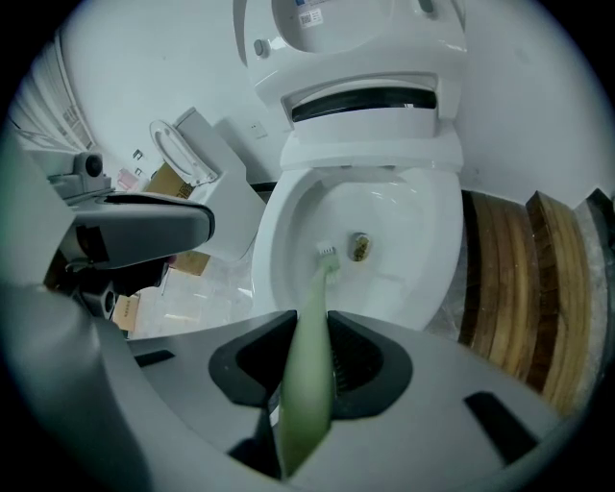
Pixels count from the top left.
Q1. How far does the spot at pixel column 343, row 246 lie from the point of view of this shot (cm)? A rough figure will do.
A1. 47

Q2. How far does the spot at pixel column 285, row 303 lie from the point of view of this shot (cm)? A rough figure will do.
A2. 25

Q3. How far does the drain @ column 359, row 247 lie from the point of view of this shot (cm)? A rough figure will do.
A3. 50

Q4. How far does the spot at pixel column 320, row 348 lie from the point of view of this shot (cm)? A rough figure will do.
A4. 8

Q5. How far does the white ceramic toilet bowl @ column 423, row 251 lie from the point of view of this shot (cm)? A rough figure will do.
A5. 19

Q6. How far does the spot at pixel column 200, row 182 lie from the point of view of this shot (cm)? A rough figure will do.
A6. 70

